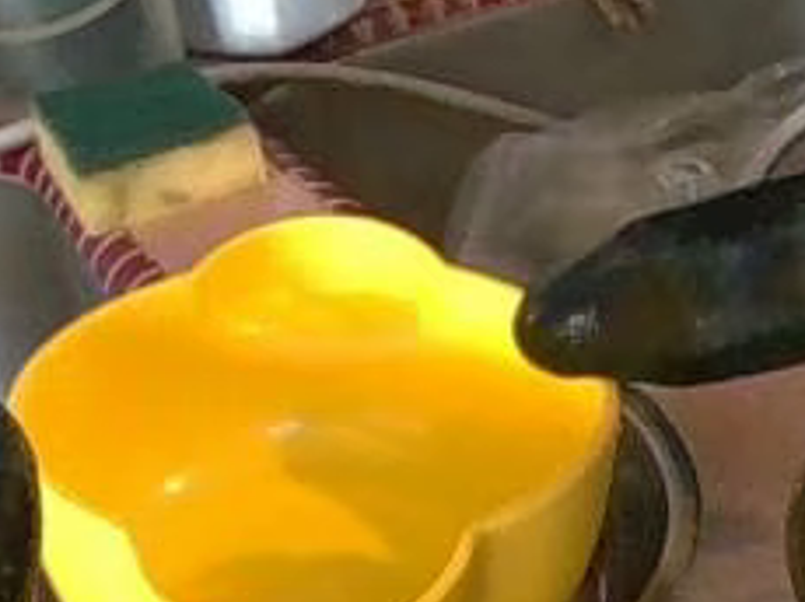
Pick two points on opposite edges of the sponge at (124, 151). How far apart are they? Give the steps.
True size ≈ 7.2 cm
Edge pixels: (52, 167), (250, 125)
Size in the image = √((250 − 52)² + (167 − 125)²) = 202 px
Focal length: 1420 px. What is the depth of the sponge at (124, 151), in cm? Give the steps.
Distance from the camera = focal length × true size / size in the image = 1420 × 7.2 / 202 = 50.6 cm
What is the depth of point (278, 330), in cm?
30.7
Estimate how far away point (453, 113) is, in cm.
66.7
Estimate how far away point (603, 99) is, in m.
0.71
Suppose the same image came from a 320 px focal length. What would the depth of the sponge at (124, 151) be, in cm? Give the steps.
Distance from the camera = focal length × true size / size in the image = 320 × 7.2 / 202 = 11.4 cm
